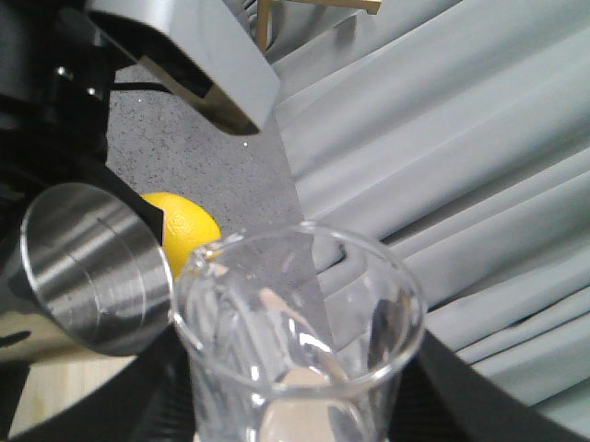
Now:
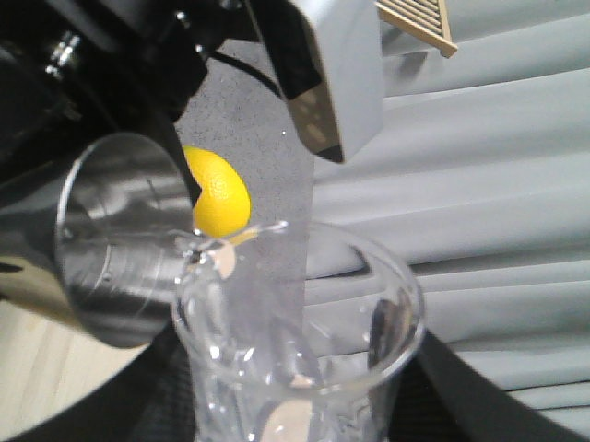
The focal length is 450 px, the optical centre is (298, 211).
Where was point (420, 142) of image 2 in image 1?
[379, 103]
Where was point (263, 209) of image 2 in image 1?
[247, 224]
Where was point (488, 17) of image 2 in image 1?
out of view
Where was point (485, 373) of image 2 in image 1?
[517, 299]
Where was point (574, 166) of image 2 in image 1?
[533, 68]
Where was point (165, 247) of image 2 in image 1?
moved
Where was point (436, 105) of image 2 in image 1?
[380, 62]
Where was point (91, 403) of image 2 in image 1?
on the gripper
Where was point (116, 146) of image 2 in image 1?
moved
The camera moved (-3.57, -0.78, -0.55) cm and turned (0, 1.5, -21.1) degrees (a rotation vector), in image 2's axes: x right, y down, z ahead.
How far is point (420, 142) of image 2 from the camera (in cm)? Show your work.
Same point in image 1: (379, 103)
Lens distortion: small
Without the rotation = (379, 103) rotated by (0, -1.5, 21.1) degrees = (400, 138)
Shift in x = 400 - 420 = -20 px
Pixels from centre = 400 - 298 = 102 px
Depth = (focal length · move right - pixels from centre · move ahead) / shift = (450 · (-3.57) - 102 · (-0.55)) / (-20) = (-1606.5 - (-56.1)) / (-20) = -1550.4 / (-20) = 77.5 cm
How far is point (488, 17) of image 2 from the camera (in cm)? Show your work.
Same point in image 1: out of view, so can't triangulate
Estimated depth ≈ 87.8 cm
